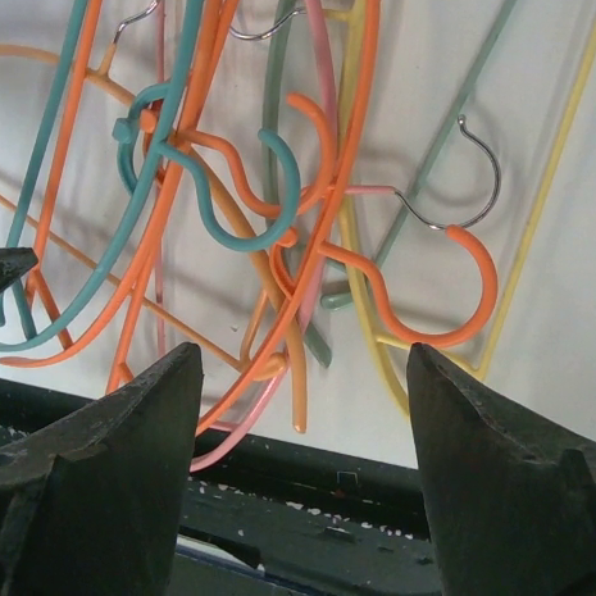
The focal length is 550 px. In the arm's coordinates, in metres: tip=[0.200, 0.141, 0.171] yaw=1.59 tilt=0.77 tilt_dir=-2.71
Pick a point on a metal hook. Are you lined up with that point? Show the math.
Metal hook: pixel (432, 224)
Going straight down, the gripper lands at: (417, 262)
Error right in the image ≈ 0.008 m
Error up in the image ≈ 0.021 m
Image right, in the arm's axes = (cos(yaw), sin(yaw)) = (cos(1.59), sin(1.59)) = (-0.019, 1.000)
Image up, in the arm's axes = (-sin(yaw), cos(yaw)) = (-1.000, -0.019)
Move = error right × image right + error up × image up = 0.008 × (-0.019, 1.000) + 0.021 × (-1.000, -0.019) = (-0.021, 0.008) m
Target = tip + move = (0.200, 0.141) + (-0.021, 0.008) = (0.179, 0.149) m
Length of the move = √((-0.021)² + 0.008²) = 0.022 m
Lined up (within 0.02 m)? 0.022 ≥ 0.02, so no
